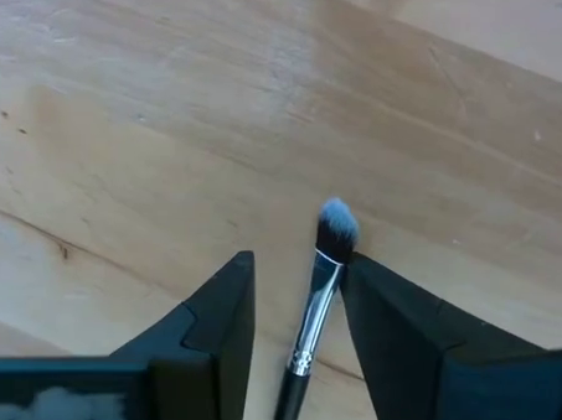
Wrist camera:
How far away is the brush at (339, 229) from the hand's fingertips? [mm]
14 mm

